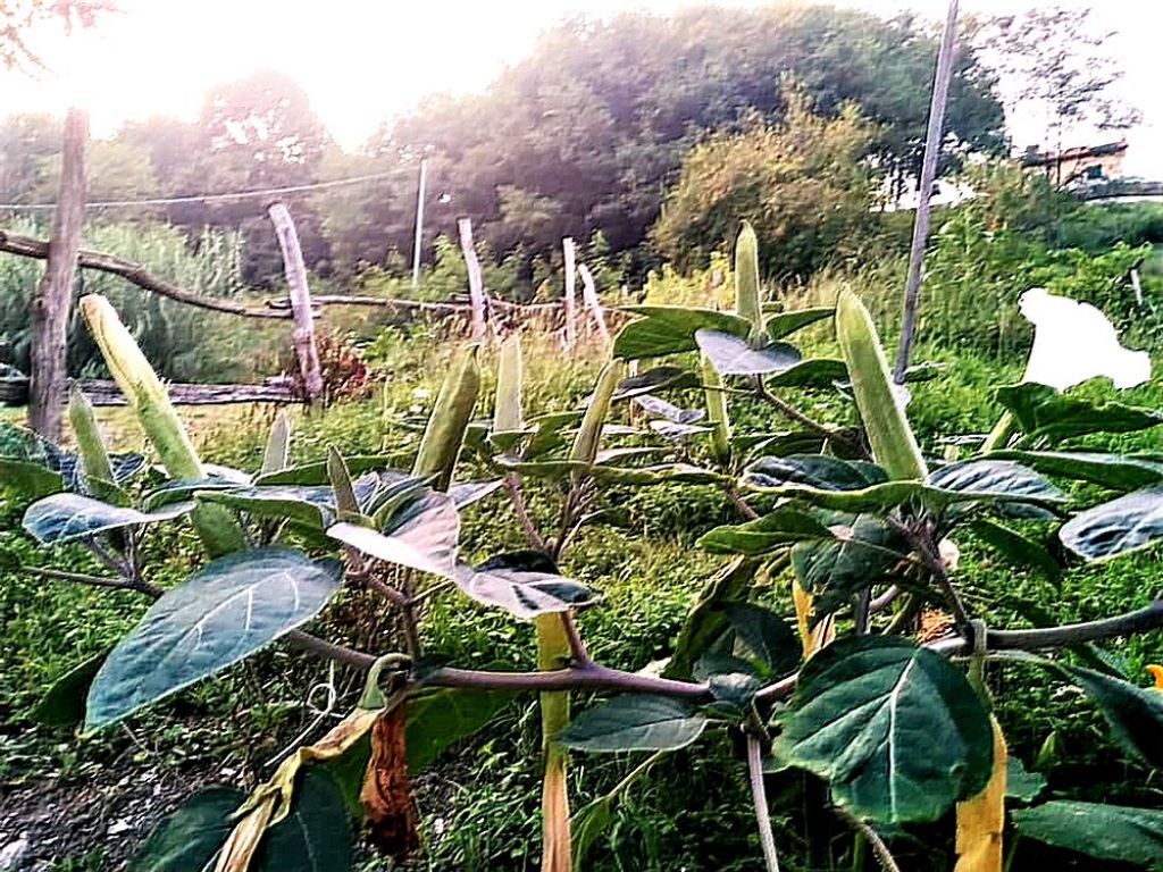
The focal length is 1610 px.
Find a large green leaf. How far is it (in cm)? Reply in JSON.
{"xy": [210, 627], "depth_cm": 70.2}
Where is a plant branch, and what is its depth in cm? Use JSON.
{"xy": [569, 681], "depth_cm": 88.6}
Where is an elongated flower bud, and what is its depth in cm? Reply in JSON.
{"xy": [157, 418], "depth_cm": 89.8}
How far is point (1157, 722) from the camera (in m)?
0.818
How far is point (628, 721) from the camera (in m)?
0.894
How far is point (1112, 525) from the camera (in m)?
0.714
